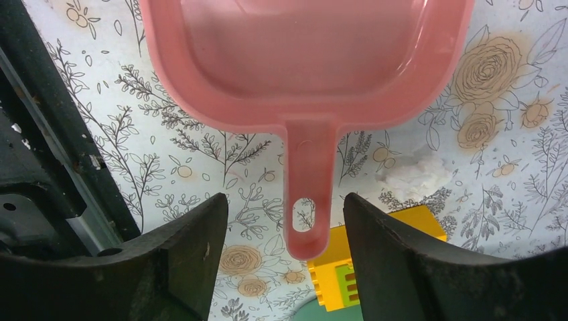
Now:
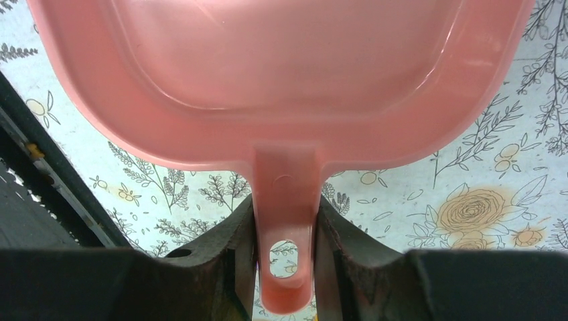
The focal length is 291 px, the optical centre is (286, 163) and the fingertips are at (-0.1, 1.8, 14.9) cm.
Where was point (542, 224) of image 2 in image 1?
[550, 94]
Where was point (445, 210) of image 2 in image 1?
[461, 69]
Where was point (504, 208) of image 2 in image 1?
[519, 69]
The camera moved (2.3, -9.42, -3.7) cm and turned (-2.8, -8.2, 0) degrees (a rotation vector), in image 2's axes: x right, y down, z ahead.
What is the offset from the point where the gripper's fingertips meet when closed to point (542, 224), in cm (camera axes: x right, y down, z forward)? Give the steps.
Same point in image 1: (550, 94)
Lens distortion: small
Corrected for the turn = (550, 94) rotated by (2.8, 8.2, 0) degrees = (643, 66)
Disparity in y = 66 − 224 = -158 px
Pixels from centre = 66 − 163 = -97 px
Depth = (focal length × move down − pixels from centre × move ahead) ÷ disparity = (291 × (-9.42) − (-97) × (-3.7)) ÷ (-158) = (-2741.22 − 358.9) ÷ (-158) = -3100.12 ÷ (-158) = 19.6 cm
Right of the camera ≈ 17.5 cm
Down from the camera ≈ 4.2 cm
Offset = (right, down, depth) − fingertips = (17.5, 4.2, 19.6) − (-0.1, 1.8, 14.9) = (17.6, 2.4, 4.7) cm
Between the fingers? no
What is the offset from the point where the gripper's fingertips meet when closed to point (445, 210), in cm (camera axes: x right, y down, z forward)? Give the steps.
Same point in image 1: (461, 69)
Lens distortion: small
Corrected for the turn = (461, 69) rotated by (2.8, 8.2, 0) degrees = (528, 42)
Disparity in y = 42 − 210 = -168 px
Pixels from centre = 42 − 163 = -121 px
Depth = (focal length × move down − pixels from centre × move ahead) ÷ disparity = (291 × (-9.42) − (-121) × (-3.7)) ÷ (-168) = (-2741.22 − 447.7) ÷ (-168) = -3188.92 ÷ (-168) = 19.0 cm
Right of the camera = (x − centre x) × depth ÷ focal length = (445 − 286) × 19.0 ÷ 291 = 10.4 cm
Down from the camera = (y − centre y) × depth ÷ focal length = (210 − 163) × 19.0 ÷ 291 = 3.1 cm
Offset = (right, down, depth) − fingertips = (10.4, 3.1, 19.0) − (-0.1, 1.8, 14.9) = (10.5, 1.3, 4.1) cm
Between the fingers? no
